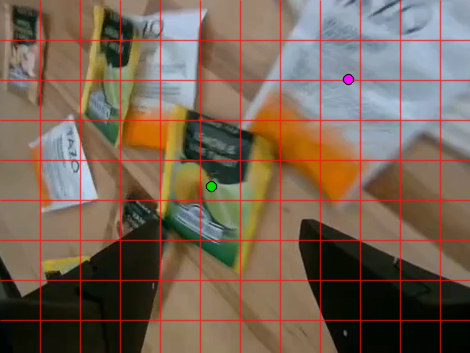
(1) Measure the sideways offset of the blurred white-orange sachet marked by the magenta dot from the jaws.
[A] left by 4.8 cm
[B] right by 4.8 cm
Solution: [B] right by 4.8 cm
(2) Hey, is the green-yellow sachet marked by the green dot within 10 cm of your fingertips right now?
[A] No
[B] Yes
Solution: [B] Yes
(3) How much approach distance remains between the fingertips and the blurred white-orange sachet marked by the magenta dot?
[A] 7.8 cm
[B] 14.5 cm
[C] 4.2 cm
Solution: [C] 4.2 cm
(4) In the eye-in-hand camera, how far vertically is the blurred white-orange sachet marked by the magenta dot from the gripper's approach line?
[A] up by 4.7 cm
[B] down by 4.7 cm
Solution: [A] up by 4.7 cm
